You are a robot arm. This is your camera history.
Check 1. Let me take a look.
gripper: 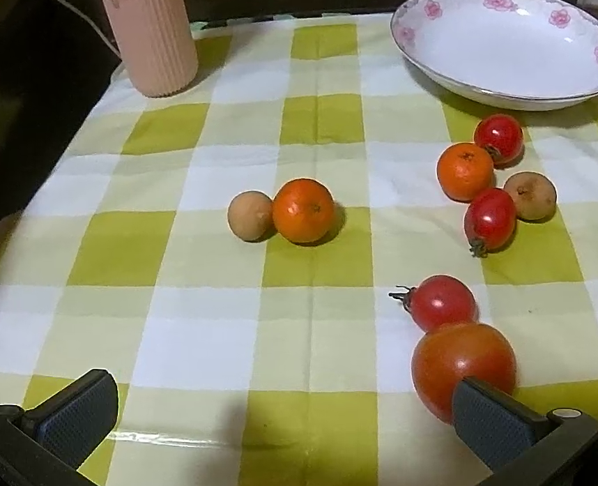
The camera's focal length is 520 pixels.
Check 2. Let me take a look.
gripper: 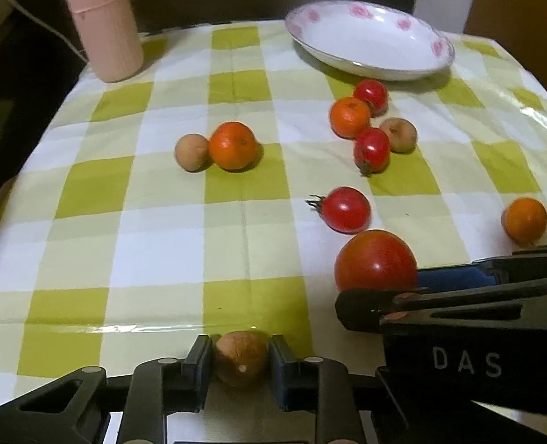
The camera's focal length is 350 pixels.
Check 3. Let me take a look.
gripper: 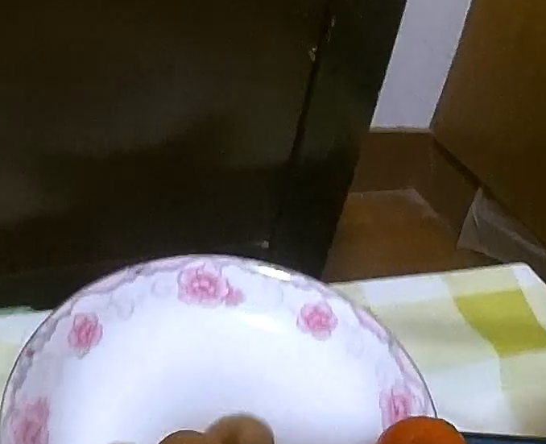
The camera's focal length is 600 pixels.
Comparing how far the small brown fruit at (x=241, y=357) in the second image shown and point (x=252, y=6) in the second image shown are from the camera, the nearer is the small brown fruit at (x=241, y=357) in the second image shown.
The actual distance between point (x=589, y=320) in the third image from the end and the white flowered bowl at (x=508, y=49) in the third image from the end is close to twenty-five centimetres.
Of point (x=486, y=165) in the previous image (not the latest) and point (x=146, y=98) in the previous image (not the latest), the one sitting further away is point (x=146, y=98) in the previous image (not the latest).
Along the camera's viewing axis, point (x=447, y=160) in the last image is ninety-six centimetres out.
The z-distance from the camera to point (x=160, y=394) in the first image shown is twenty-three centimetres.
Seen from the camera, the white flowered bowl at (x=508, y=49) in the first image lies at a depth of thirty-nine centimetres.
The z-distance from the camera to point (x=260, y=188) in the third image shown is thirty-seven centimetres.
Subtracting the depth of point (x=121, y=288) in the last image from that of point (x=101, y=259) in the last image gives six centimetres.
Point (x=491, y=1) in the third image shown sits eighty-two centimetres from the camera.
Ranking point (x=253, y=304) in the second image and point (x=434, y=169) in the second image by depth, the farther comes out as point (x=434, y=169) in the second image.
